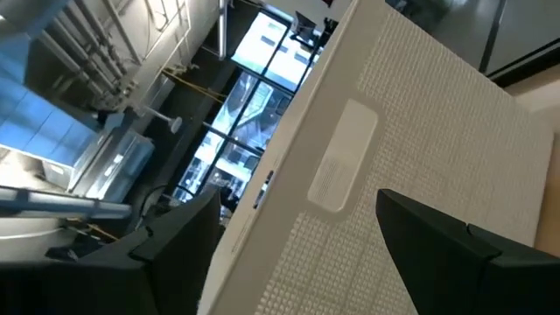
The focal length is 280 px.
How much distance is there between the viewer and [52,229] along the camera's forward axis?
2.97 m

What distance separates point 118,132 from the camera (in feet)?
11.29

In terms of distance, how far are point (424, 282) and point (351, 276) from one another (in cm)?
11.4

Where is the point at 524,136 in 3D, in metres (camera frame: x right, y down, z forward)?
(0.207, -0.018, 0.237)

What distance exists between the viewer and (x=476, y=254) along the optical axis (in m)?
0.06

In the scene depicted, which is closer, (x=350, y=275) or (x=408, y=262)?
(x=408, y=262)

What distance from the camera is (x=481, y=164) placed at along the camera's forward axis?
0.22 metres

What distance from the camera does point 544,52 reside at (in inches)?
11.26

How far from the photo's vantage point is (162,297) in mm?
63

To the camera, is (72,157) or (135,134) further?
(135,134)

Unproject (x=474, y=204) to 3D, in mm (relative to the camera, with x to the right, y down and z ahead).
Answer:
(150, 36, 217)

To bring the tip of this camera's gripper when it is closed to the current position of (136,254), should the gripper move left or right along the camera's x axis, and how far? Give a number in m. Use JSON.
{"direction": "left", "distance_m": 0.040}

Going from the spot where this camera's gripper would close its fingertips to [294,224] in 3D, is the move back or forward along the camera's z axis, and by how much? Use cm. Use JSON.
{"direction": "forward", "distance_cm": 7.1}

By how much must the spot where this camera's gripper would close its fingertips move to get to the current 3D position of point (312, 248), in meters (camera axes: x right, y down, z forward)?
(0.011, 0.040, 0.073)

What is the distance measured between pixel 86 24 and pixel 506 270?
3329 mm

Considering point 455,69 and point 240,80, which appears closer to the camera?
point 455,69

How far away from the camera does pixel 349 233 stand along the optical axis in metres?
0.19

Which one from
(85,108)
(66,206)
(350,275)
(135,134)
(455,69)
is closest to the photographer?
(350,275)

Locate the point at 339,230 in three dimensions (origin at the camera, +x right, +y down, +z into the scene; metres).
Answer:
(0.040, 0.048, 0.188)

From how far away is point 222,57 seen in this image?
14.409 ft

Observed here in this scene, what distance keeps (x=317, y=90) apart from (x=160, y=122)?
4.30m

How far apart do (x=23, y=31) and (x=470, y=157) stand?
2.36m

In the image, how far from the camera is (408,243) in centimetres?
8.7

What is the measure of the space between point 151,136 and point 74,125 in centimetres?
151.8

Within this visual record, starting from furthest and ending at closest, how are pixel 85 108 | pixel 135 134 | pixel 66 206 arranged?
pixel 135 134, pixel 85 108, pixel 66 206

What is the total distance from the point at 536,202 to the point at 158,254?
0.965ft

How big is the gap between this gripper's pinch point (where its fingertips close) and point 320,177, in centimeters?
8.3
